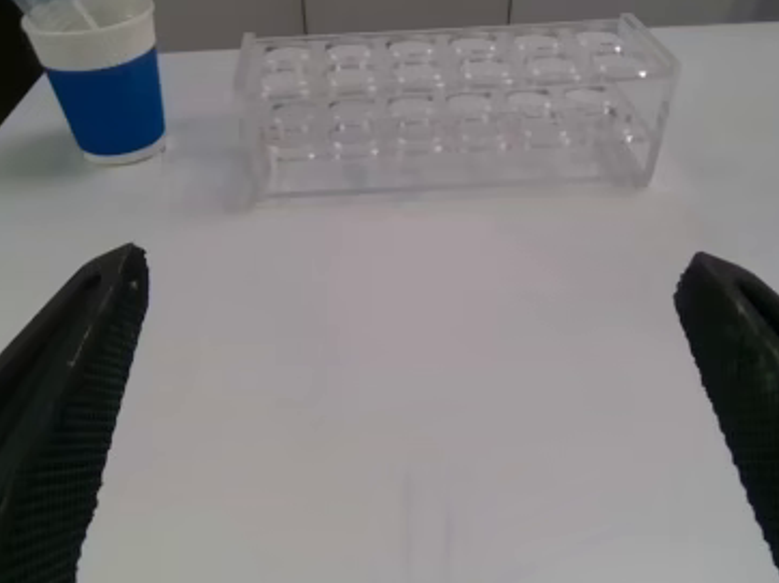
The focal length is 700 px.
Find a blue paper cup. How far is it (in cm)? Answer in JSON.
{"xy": [97, 61], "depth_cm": 40.7}
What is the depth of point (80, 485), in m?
0.09
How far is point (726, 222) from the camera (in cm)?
37.9
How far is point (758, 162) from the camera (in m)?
0.42
